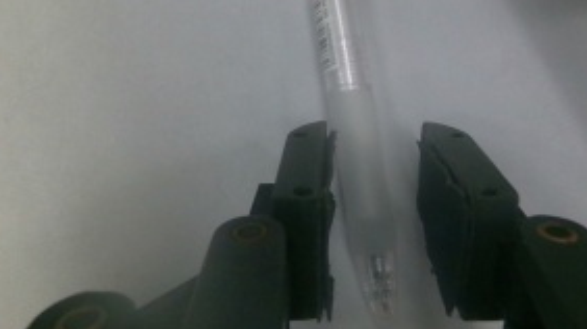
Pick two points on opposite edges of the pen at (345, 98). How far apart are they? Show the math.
Real size ≈ 1.1 cm
Edges: (327, 101), (371, 95)
Size in pixels = sqrt((371 - 327)^2 + (101 - 95)^2) = 44 px
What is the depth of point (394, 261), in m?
0.11
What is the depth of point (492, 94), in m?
0.12
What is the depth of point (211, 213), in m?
0.11
